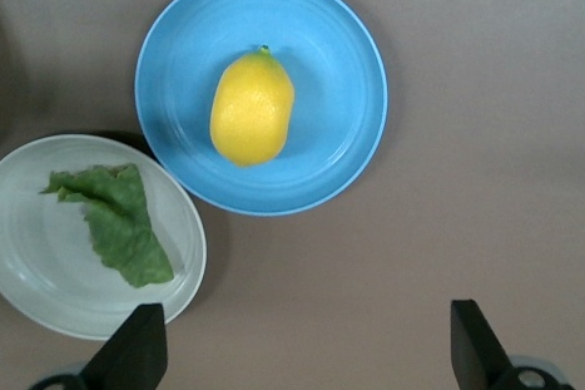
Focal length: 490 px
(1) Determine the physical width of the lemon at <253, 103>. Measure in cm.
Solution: Approx. 5.5 centimetres.
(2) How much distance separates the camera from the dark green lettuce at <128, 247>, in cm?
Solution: Approx. 41.9 centimetres.
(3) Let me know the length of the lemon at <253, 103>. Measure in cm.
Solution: Approx. 9.2 centimetres.
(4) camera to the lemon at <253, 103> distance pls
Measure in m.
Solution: Approx. 0.344 metres.
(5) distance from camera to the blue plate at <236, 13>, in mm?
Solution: Approx. 380 millimetres.
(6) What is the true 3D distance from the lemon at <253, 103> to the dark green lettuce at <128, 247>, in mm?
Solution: Approx. 188 millimetres.
